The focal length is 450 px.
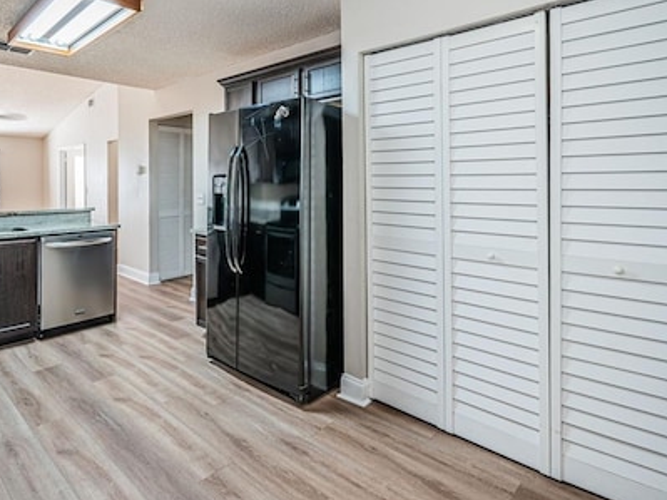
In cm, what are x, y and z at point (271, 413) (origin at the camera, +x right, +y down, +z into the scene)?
(-37, 92, 257)

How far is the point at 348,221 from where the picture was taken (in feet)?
9.00

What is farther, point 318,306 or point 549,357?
point 318,306

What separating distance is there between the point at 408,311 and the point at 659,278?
108cm

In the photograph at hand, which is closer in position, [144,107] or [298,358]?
[298,358]

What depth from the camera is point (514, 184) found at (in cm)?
219

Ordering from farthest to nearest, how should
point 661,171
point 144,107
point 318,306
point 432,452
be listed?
1. point 144,107
2. point 318,306
3. point 432,452
4. point 661,171

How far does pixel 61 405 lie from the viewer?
96.2 inches

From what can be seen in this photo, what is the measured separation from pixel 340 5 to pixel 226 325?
7.35 ft

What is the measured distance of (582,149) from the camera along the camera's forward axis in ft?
6.61

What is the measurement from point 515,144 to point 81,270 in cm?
336

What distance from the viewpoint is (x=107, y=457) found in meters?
2.03

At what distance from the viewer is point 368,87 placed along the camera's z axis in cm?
263

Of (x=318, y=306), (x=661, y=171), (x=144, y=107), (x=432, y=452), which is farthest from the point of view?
(x=144, y=107)

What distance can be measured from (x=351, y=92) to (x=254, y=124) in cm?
62

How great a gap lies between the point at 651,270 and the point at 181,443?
7.09 feet

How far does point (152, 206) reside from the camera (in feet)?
18.1

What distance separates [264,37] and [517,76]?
81.2 inches

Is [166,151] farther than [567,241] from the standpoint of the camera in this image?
Yes

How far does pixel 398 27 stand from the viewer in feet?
7.92

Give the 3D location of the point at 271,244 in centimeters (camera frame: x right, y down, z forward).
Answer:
(-39, -3, 271)

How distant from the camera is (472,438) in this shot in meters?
2.42

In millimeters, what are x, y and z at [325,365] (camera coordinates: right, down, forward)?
(-74, 697, 2801)
